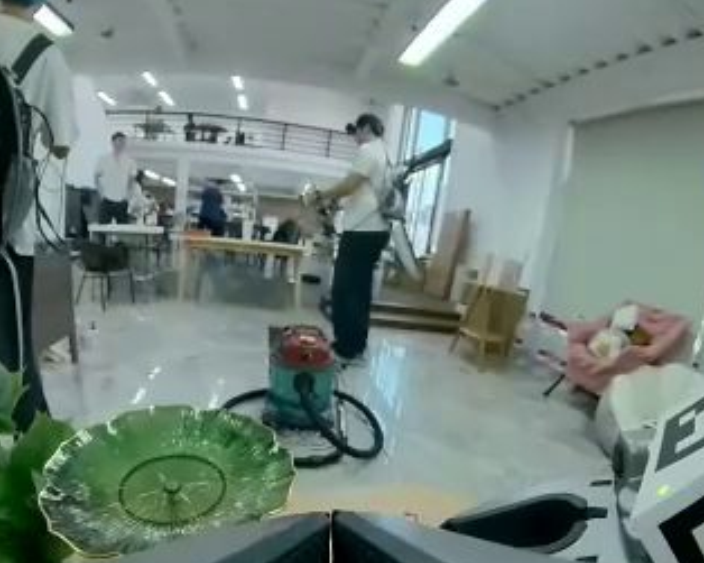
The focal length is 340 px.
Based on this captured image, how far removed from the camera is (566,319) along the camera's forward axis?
10.360ft

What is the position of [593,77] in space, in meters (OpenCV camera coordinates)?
(2.288, -2.036, 2.772)

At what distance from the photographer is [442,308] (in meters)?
4.239

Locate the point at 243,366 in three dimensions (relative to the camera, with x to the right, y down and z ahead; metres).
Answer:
(-0.707, 0.542, 2.079)

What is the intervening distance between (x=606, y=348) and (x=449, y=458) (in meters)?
1.476

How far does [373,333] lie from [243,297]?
172.1 cm

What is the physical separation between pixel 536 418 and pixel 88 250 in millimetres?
4022

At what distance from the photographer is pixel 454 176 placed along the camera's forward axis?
5.081 m

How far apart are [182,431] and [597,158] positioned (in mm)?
3999

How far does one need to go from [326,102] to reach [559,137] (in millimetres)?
3642

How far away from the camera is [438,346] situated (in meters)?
3.292

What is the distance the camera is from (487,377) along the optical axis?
2.600 meters

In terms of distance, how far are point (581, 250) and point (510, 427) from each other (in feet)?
7.232

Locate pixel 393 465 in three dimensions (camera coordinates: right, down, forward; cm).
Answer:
(18.8, 78.2, 131.2)

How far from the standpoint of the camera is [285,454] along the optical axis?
0.228m

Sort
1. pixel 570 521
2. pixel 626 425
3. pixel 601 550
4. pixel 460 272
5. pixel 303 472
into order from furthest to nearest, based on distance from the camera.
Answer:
pixel 460 272 > pixel 626 425 > pixel 303 472 > pixel 570 521 > pixel 601 550

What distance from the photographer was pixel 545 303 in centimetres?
344.3

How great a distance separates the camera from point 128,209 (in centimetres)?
348.4

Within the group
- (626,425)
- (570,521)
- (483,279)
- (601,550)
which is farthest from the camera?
(483,279)

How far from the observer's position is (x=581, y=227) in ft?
10.222

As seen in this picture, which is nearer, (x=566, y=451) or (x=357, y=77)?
(x=566, y=451)

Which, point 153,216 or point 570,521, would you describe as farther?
point 153,216

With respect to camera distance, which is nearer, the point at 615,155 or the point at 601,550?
the point at 601,550
